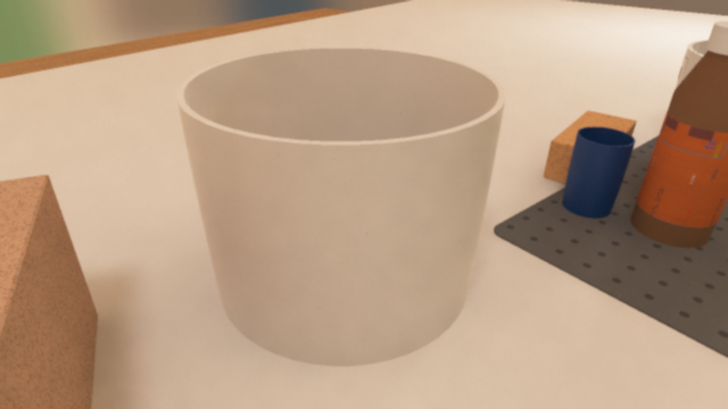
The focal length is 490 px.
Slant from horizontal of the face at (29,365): 90 deg
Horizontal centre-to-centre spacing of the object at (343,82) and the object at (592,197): 18.2 cm
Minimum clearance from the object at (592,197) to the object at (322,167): 9.3 cm
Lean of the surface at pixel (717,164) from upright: 0 deg
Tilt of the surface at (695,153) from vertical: 0 deg
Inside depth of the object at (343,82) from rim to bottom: 10.4 cm
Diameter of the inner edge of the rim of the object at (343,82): 14.0 cm
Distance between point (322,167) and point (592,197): 22.6 cm
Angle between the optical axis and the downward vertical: 60 deg
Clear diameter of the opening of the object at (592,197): 3.3 cm
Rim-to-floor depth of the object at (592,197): 4.5 cm
